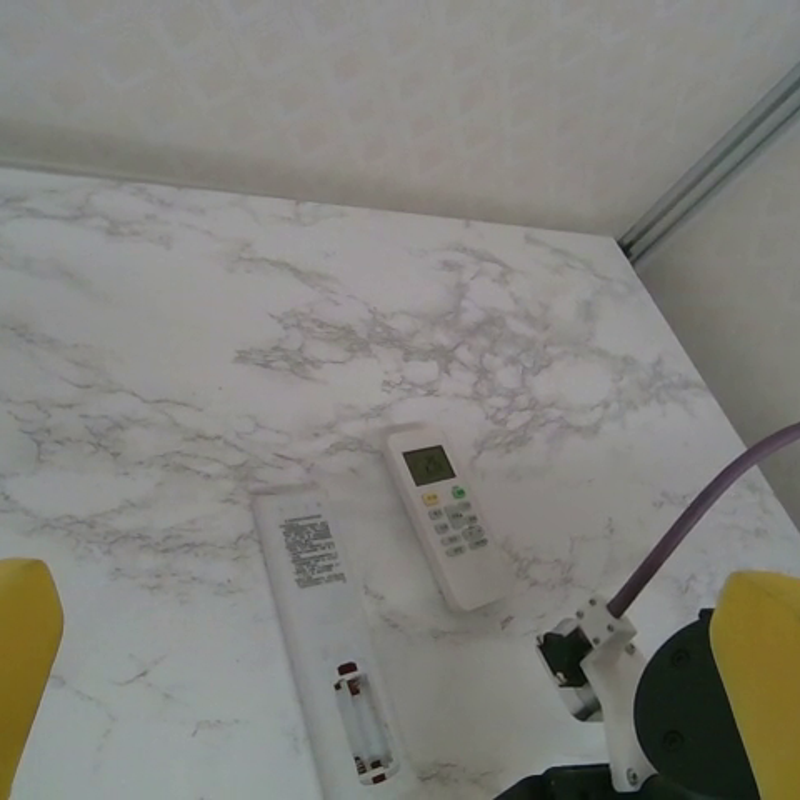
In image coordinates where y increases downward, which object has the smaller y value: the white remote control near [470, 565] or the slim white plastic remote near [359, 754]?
the white remote control
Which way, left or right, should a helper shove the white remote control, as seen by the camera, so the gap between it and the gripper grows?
right
